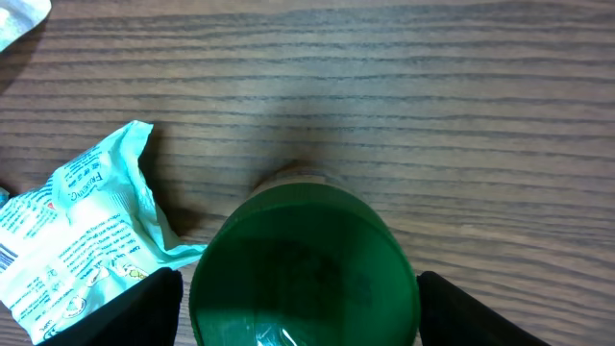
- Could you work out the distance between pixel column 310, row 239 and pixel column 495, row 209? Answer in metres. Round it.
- 0.13 m
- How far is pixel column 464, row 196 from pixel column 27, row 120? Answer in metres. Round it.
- 0.24 m
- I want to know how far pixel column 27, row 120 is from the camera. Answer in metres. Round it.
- 0.17 m
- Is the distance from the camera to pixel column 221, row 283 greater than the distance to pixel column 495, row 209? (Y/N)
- N
